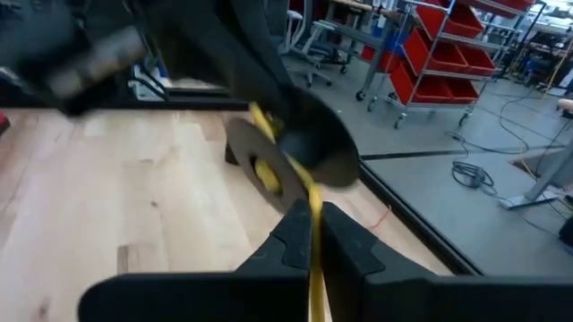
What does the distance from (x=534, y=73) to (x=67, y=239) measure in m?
6.381

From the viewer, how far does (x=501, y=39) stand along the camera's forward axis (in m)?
3.113

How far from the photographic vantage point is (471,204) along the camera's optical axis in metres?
2.008

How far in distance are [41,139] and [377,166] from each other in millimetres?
2029

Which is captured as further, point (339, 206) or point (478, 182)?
point (478, 182)

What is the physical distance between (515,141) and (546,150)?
0.982 ft

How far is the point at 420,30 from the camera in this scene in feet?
9.120

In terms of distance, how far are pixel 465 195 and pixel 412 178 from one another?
0.388 meters

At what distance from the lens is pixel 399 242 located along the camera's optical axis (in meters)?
0.383

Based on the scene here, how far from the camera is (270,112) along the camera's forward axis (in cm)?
15.6

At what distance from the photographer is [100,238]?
0.293 meters

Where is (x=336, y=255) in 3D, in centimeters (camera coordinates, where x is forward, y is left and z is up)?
(7.7, -1.3, -2.5)

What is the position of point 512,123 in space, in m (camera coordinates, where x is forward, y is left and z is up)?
(3.818, -2.976, 0.515)

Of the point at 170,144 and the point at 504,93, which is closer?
the point at 170,144

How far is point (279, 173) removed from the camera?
0.464ft

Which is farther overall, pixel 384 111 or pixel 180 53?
pixel 384 111

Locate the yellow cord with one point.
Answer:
(315, 210)

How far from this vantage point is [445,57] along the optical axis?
9.265 ft
